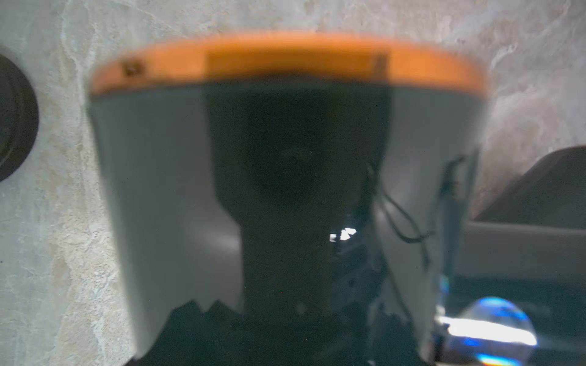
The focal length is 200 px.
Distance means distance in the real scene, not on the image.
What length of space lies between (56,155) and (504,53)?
0.410 m

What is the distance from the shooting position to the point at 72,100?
0.166 m

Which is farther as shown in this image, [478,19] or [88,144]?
[478,19]

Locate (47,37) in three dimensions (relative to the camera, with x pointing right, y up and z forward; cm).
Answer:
(-19.2, 11.8, 16.6)

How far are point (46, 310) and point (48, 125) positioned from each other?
0.458 ft

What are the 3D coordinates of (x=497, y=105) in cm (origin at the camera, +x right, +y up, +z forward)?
(20.4, 7.8, 19.6)

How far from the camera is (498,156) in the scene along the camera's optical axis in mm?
195

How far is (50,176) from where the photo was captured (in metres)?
0.165

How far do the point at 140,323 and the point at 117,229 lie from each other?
0.290ft

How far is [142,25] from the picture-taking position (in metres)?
0.172

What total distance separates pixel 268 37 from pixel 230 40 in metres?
0.033

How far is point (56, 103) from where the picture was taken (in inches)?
6.52

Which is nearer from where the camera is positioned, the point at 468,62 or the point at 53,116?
the point at 53,116

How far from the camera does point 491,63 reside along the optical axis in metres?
0.197

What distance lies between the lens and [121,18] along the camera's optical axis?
170 millimetres

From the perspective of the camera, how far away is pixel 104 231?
16.7cm

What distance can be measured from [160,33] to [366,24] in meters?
0.181

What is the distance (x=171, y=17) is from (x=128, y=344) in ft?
0.847

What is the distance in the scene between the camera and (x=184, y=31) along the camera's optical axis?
0.572 feet

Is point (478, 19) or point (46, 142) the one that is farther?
point (478, 19)

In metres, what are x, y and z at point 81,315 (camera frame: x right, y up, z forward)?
(-0.165, -0.094, 0.165)
